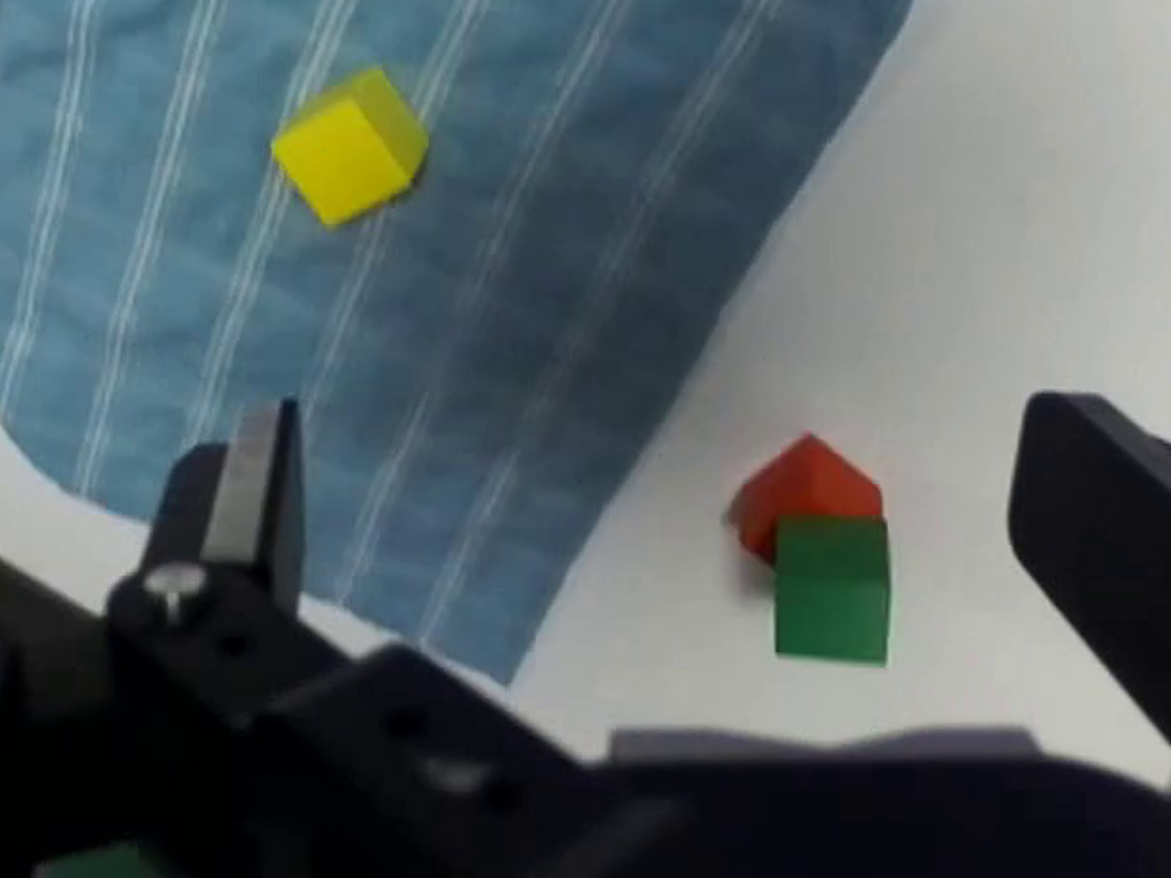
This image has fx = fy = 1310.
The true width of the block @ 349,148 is 6.5 cm.
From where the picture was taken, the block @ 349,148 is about 59.9 cm away.
